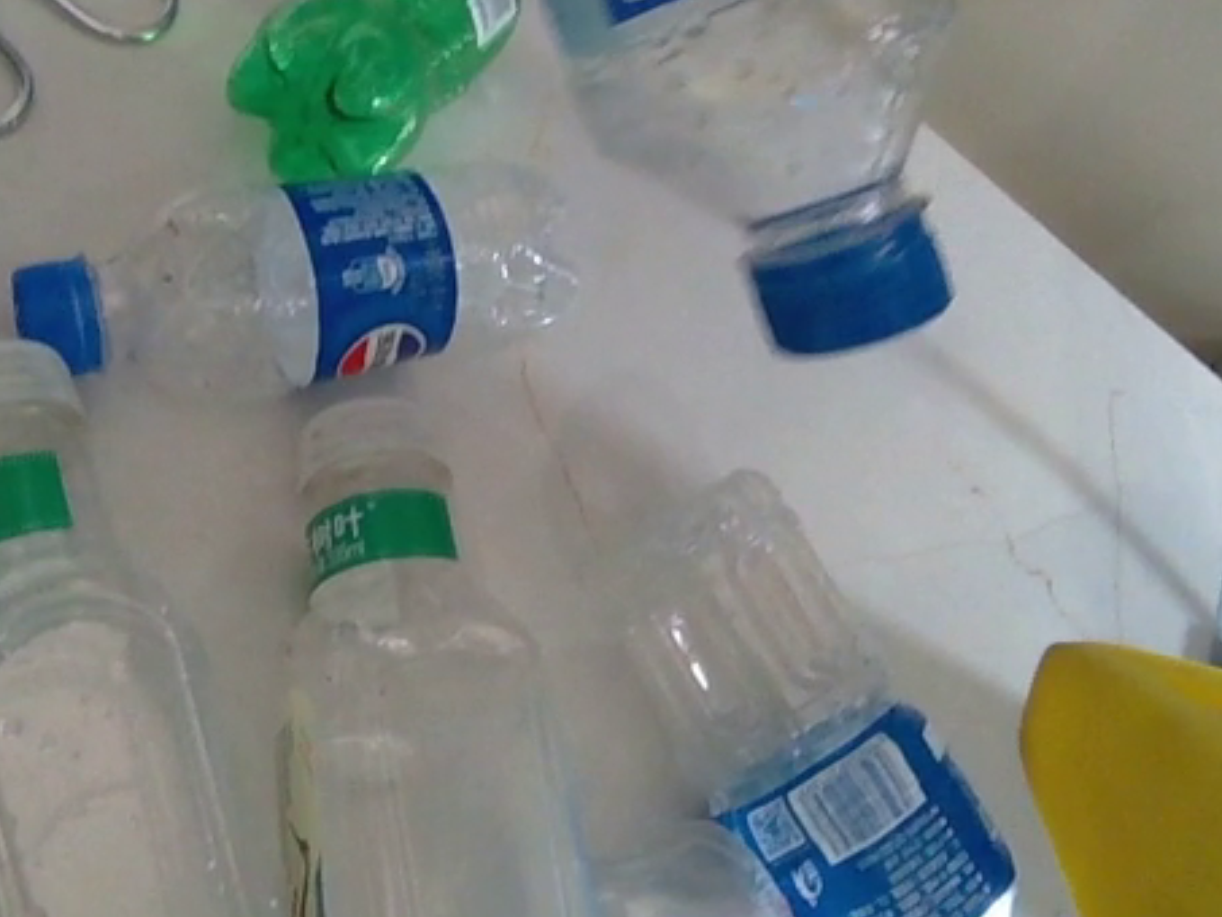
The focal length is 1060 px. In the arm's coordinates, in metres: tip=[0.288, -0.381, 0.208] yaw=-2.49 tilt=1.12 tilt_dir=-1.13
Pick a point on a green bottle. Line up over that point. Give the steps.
Green bottle: at (379, 68)
Spot straight below the gripper: (214, 895)
Gap right in the picture ≈ 0.018 m
Gap up in the picture ≈ 0.220 m
Picture right, in the arm's axes = (cos(yaw), sin(yaw)) = (cos(-2.49), sin(-2.49)) = (-0.795, -0.606)
Picture up, in the arm's axes = (-sin(yaw), cos(yaw)) = (0.606, -0.795)
Move = gap right · picture right + gap up · picture up = 0.018 · (-0.795, -0.606) + 0.220 · (0.606, -0.795) = (0.119, -0.186) m
Goal = tip + move = (0.288, -0.381) + (0.119, -0.186) = (0.407, -0.567) m
Distance to move = √(0.119² + (-0.186)²) = 0.221 m
Lined up before moving (within 0.02 m)? 0.221 ≥ 0.02, so no
